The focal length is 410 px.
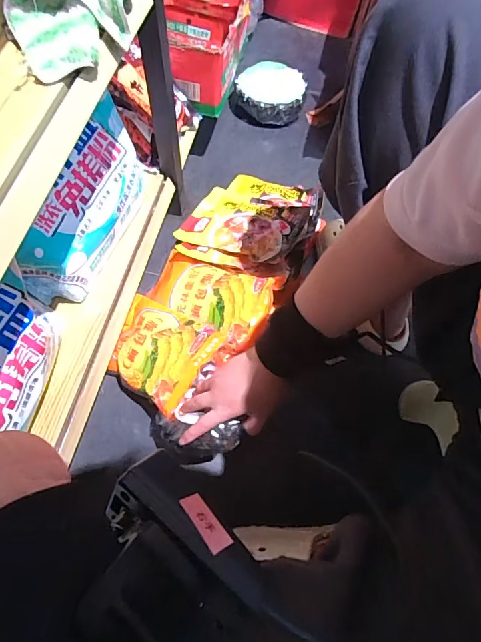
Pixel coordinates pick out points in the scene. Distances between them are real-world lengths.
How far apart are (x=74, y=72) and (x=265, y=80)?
2.475 feet

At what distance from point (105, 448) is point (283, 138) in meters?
0.809

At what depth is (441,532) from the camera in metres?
0.294

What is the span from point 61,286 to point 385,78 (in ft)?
1.560

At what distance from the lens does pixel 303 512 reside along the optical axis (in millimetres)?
653

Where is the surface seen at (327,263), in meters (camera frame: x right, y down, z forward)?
(0.085, -0.057, 0.400)

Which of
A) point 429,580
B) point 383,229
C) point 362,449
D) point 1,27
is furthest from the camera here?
point 362,449

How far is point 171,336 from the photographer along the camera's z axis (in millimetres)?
647

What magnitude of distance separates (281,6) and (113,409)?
1224 millimetres

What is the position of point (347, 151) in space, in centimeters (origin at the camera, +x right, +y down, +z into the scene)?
(11.1, -17.6, 42.2)

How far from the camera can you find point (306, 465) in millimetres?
714

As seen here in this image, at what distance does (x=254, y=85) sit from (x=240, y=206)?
0.388 m

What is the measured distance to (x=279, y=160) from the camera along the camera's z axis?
0.959m

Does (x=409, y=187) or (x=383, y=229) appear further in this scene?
(x=383, y=229)

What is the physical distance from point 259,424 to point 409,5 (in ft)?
1.518

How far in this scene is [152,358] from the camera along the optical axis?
628 millimetres

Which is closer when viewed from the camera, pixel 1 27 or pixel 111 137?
pixel 1 27

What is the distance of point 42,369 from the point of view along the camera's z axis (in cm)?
49.5

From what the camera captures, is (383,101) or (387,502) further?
(387,502)

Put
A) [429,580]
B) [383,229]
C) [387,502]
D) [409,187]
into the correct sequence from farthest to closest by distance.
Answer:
[387,502]
[383,229]
[409,187]
[429,580]

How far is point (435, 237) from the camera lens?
0.302 meters

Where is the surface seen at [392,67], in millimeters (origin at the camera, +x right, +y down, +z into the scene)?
(135, -225, 360)

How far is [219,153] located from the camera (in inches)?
37.18
